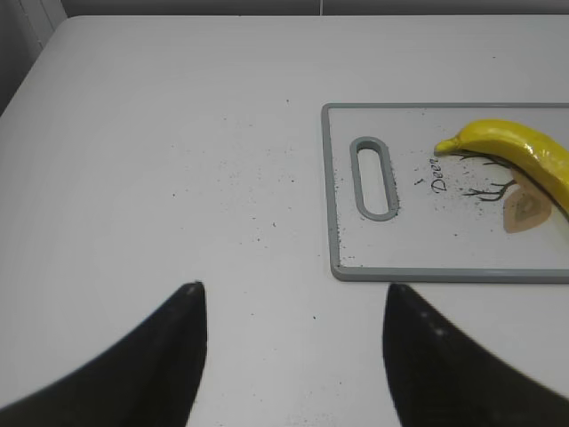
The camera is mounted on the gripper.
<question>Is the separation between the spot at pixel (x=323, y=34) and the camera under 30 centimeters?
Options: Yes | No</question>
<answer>No</answer>
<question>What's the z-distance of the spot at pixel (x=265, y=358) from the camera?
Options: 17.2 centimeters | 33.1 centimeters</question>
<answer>33.1 centimeters</answer>
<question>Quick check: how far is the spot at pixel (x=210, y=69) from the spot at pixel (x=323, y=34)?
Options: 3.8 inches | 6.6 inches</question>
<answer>6.6 inches</answer>
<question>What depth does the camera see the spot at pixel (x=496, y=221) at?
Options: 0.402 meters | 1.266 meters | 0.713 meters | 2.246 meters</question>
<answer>0.402 meters</answer>
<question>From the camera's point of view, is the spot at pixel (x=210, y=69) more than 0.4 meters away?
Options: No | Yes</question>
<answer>Yes</answer>
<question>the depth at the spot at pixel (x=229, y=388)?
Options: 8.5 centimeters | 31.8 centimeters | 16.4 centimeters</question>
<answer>31.8 centimeters</answer>
